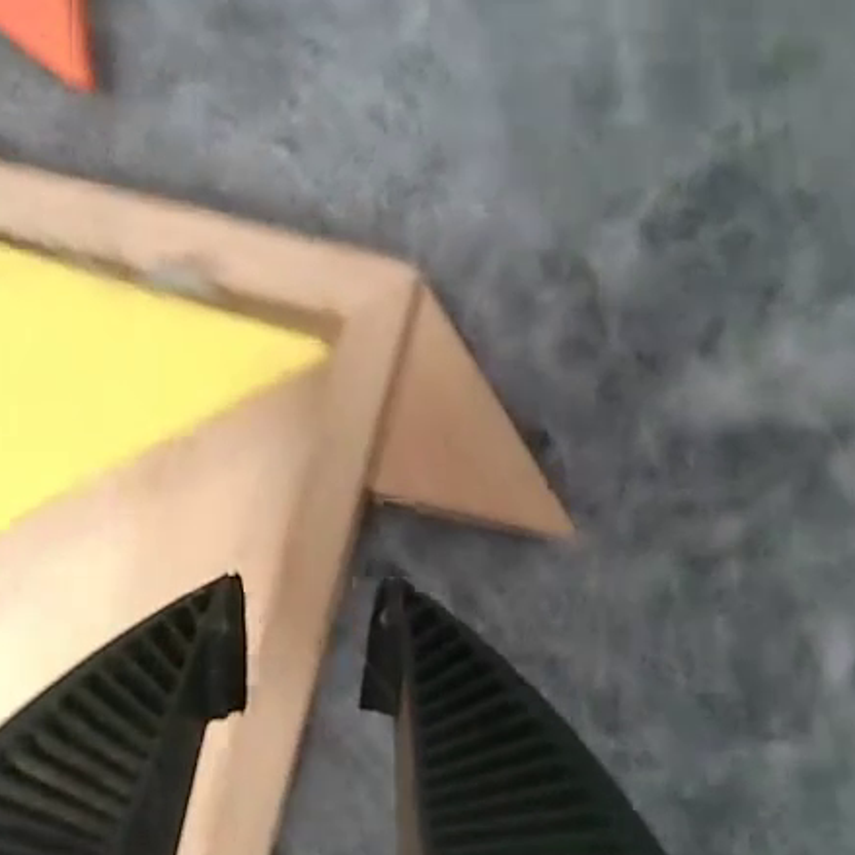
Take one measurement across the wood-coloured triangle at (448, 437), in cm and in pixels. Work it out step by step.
Actual span ≈ 2.5 cm
Edges: (371, 485), (500, 405)
Apparent span = sqrt((500 - 371)^2 + (485 - 405)^2) = 152 px
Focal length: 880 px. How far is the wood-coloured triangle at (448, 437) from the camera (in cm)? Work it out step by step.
Distance from the camera = focal length * actual span / apparent span = 880 * 2.5 / 152 = 14.5 cm
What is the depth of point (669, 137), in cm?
14.0
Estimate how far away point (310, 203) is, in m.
0.143
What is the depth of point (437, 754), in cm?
9.2
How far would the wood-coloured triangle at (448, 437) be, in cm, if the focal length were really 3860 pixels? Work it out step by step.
Distance from the camera = focal length * actual span / apparent span = 3860 * 2.5 / 152 = 63.5 cm
